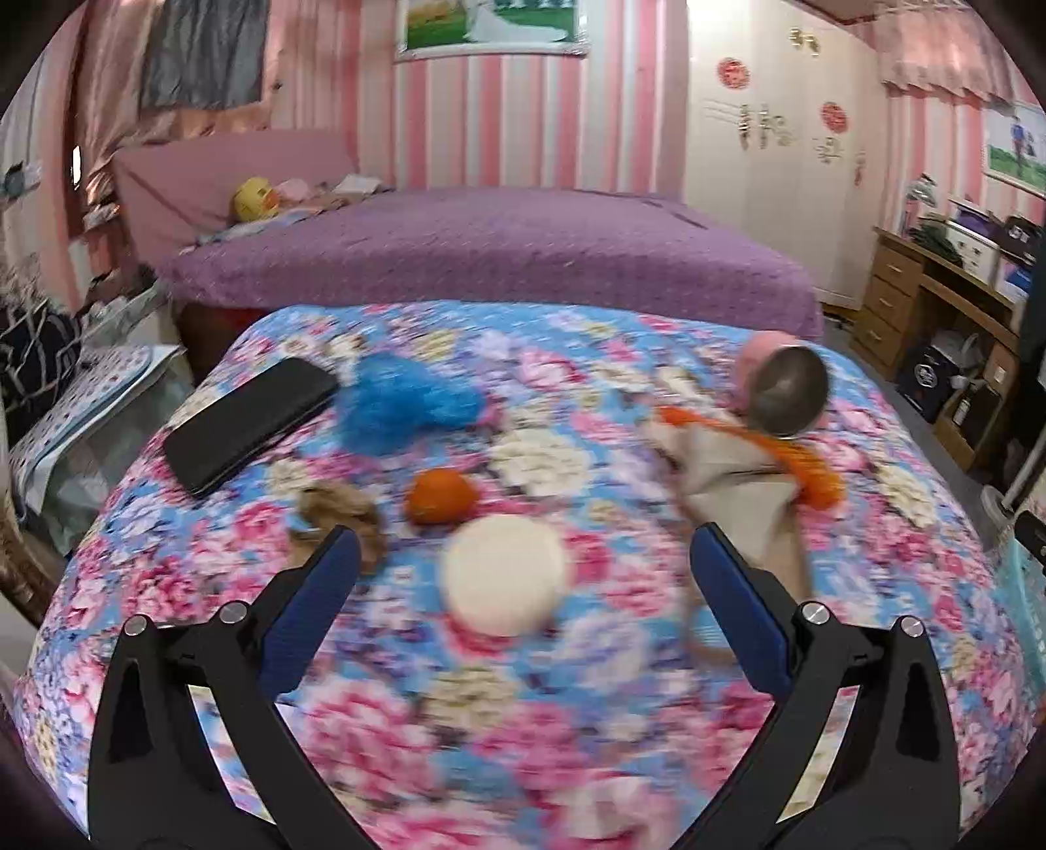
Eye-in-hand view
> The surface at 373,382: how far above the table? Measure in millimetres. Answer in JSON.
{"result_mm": 49}
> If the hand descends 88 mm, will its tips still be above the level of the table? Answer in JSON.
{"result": false}
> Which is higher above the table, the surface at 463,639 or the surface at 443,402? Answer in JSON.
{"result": "surface at 443,402"}
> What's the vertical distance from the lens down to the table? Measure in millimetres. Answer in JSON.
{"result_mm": 171}
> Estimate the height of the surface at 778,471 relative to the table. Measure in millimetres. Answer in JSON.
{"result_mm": 24}
